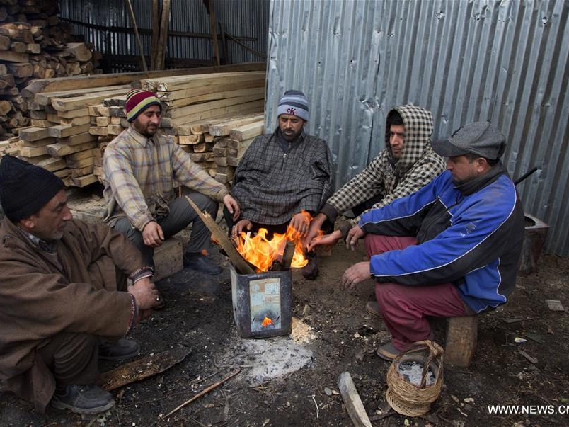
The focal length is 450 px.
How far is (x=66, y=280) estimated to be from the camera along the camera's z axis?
8.78ft

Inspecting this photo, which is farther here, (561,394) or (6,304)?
(561,394)

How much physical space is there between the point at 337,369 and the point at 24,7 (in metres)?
8.75

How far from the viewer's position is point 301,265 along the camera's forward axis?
4464mm

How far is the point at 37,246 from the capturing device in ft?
8.79

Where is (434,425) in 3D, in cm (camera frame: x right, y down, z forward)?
(95, 134, 283)

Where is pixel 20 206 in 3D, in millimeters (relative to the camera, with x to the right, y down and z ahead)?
(-1510, -40, 2535)

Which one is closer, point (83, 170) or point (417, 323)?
point (417, 323)

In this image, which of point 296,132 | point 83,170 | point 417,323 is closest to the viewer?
point 417,323

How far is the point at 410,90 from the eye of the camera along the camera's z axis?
5244 millimetres

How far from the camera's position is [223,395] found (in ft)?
10.0

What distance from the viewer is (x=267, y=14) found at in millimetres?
13033

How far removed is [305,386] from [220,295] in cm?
148

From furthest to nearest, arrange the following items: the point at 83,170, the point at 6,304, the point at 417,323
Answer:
1. the point at 83,170
2. the point at 417,323
3. the point at 6,304

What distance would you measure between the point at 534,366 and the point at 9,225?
149 inches

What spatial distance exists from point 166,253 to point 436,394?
293 centimetres

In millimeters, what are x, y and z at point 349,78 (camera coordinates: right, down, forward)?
(795, -1654, 5516)

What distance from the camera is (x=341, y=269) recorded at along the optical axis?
4.94 m

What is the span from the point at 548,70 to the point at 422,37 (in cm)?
134

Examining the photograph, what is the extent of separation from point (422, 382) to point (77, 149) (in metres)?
5.28

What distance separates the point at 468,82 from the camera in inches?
196

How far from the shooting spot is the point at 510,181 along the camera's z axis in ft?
9.87
